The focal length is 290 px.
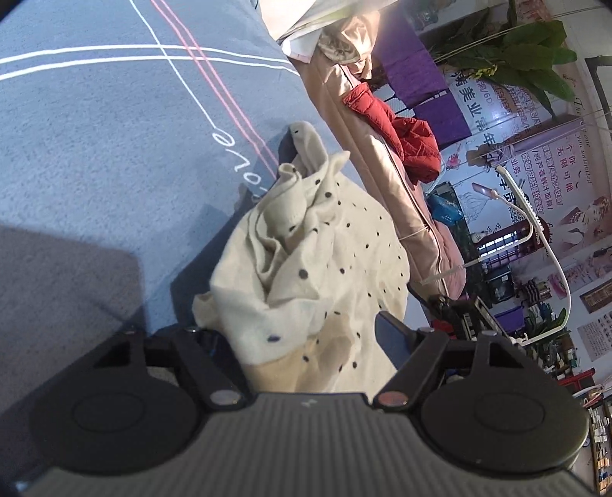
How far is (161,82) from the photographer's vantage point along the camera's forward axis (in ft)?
0.365

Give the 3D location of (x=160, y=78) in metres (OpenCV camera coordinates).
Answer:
(-0.072, -0.083, 0.110)

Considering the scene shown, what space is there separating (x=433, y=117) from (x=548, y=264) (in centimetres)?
338.5

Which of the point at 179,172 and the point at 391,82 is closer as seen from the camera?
the point at 179,172

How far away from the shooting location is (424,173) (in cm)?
100.7

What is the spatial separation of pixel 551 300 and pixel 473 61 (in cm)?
322.1

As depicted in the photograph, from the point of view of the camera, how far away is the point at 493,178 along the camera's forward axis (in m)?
3.172

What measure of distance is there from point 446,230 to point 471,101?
2529 millimetres

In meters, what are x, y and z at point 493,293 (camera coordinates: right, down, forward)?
(2.686, 0.653, 3.499)

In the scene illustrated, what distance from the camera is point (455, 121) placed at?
1594 millimetres

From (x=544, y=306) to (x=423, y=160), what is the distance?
3.578m

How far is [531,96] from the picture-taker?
2396mm

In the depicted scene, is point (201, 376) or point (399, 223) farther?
point (399, 223)

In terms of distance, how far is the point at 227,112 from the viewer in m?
0.149

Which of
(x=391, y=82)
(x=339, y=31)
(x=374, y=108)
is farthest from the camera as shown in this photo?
(x=391, y=82)

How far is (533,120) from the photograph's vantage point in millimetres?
2533

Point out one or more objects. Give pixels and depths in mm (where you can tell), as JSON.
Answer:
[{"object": "red jacket", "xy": [402, 130]}, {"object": "blue striped bedsheet", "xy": [113, 134], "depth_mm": 83}, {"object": "cream dotted garment", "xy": [321, 276]}]

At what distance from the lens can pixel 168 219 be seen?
9.6cm
